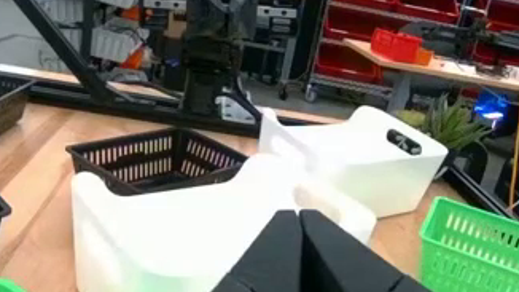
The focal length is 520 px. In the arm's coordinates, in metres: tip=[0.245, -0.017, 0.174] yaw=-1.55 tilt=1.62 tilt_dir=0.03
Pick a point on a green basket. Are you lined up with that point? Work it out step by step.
Green basket: pixel (510, 272)
Spot straight below the gripper: below the image
Offset right in the image ≈ 0.218 m
Offset up in the image ≈ 0.246 m
Image right, in the arm's axes = (cos(yaw), sin(yaw)) = (cos(-1.55), sin(-1.55)) = (0.021, -1.000)
Image up, in the arm's axes = (-sin(yaw), cos(yaw)) = (1.000, 0.021)
Move = offset right × image right + offset up × image up = 0.218 × (0.021, -1.000) + 0.246 × (1.000, 0.021) = (0.251, -0.213) m
New position = tip + move = (0.245, -0.017) + (0.251, -0.213) = (0.496, -0.230) m
Distance to move = √(0.251² + (-0.213)²) = 0.329 m
Lined up (within 0.02 m)? 0.329 ≥ 0.02, so no
